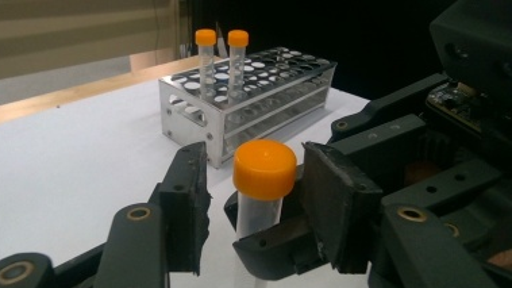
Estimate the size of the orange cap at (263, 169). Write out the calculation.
Physical span ≈ 1.9 cm
Endpoints: (234, 169), (295, 169)
Span in pixels = 295 - 234 = 61 px
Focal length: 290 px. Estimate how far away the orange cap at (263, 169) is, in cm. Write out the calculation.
Depth = focal length · physical span / span in pixels = 290 · 1.9 / 61 = 9.0 cm
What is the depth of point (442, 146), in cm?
11.8
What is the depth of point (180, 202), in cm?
7.5
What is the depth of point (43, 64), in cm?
138.8
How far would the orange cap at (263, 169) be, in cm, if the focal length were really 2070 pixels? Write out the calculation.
Depth = focal length · physical span / span in pixels = 2070 · 1.9 / 61 = 64.5 cm
